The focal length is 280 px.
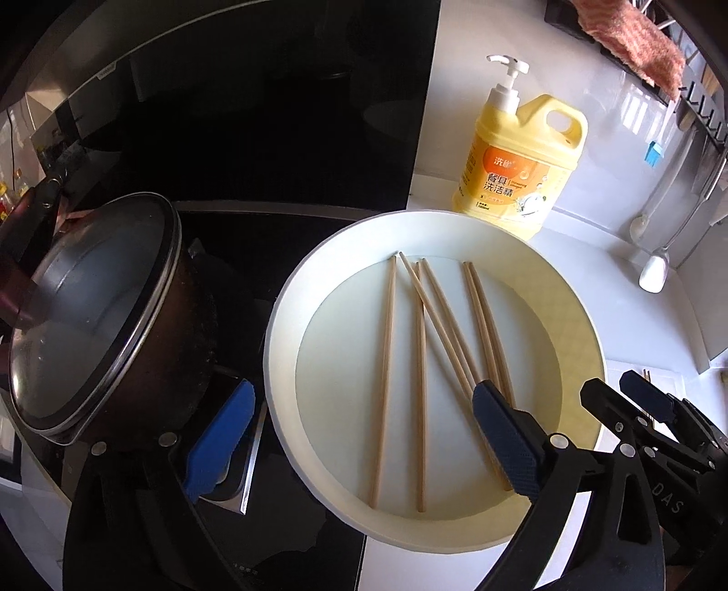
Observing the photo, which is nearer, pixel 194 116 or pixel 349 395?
pixel 349 395

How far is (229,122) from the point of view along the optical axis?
0.847ft

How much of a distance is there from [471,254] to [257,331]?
0.750 ft

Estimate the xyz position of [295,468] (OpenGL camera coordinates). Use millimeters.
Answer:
(-38, -91, -133)

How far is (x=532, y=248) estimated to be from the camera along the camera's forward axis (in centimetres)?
24.2

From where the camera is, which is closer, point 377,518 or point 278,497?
point 377,518

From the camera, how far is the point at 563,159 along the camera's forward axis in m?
0.230

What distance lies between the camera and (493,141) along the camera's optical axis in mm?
237

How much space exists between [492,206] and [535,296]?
4.92 inches

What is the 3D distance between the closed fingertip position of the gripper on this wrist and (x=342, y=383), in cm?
9.5

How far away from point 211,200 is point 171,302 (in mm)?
323

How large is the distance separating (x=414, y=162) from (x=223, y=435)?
315 millimetres

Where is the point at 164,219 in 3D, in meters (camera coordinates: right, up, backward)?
(-0.120, 0.051, -0.131)

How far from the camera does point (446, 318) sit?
0.844 feet

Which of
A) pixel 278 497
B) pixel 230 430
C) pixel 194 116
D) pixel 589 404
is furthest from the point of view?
pixel 194 116

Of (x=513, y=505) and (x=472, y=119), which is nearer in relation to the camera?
(x=513, y=505)

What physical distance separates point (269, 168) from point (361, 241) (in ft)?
0.586

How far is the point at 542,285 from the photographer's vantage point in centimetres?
24.9

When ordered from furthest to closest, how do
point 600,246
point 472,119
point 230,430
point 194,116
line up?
point 600,246
point 472,119
point 194,116
point 230,430

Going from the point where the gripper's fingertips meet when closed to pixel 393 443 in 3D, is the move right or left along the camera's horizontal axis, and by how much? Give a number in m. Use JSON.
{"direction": "right", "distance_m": 0.023}

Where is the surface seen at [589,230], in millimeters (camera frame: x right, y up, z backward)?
(408, 133, -371)

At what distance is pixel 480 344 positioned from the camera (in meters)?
0.244

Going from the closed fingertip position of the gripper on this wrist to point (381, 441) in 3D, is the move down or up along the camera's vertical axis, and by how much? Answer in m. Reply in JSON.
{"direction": "down", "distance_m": 0.069}

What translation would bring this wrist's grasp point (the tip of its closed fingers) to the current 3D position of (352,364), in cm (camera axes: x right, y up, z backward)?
(-0.9, -1.5, -9.8)

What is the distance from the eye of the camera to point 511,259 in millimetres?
265

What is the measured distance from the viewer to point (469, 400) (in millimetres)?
213

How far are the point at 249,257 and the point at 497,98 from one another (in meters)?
0.338
